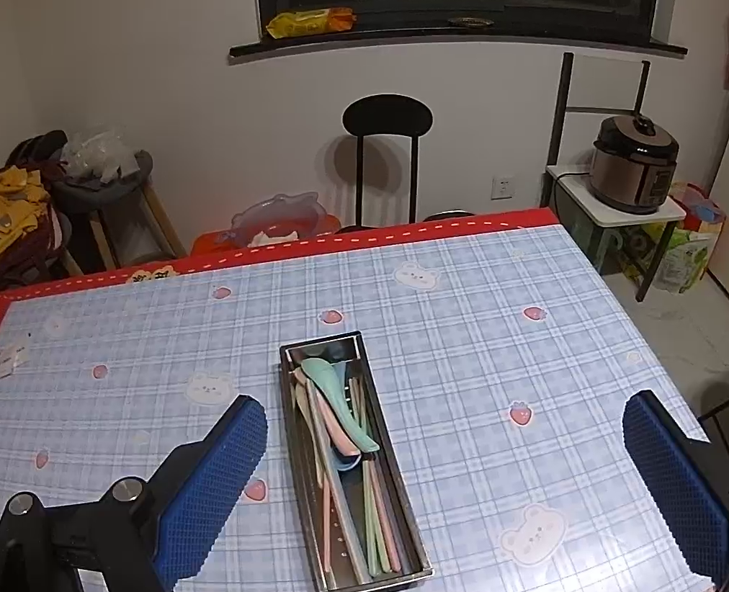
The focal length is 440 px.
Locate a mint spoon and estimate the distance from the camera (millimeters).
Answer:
[327,378], 473 millimeters

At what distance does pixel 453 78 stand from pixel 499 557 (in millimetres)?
1276

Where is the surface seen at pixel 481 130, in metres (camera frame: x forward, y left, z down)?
(1.358, -0.376, -0.548)

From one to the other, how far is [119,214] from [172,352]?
1083 millimetres

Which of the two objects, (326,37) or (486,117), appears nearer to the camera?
(326,37)

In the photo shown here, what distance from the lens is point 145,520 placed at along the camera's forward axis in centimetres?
7.1

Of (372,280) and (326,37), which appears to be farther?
(326,37)

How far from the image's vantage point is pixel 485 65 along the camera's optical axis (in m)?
1.20

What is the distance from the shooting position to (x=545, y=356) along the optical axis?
19.74 inches

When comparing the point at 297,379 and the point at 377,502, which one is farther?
the point at 297,379

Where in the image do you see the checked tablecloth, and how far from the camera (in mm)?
(481, 338), 535 mm

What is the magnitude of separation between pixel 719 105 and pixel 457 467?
6.237 feet

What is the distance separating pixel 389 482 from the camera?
0.41m

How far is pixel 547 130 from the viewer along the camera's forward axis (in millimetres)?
1375

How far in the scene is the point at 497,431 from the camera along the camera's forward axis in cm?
44.0

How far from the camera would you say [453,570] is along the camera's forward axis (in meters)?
0.34

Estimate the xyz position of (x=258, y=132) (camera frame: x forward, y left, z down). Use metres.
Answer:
(1.281, 0.342, -0.493)

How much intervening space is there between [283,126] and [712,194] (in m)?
1.73

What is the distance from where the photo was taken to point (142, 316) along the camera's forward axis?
2.033 feet

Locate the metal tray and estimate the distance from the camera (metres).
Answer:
(413, 572), 0.338 metres
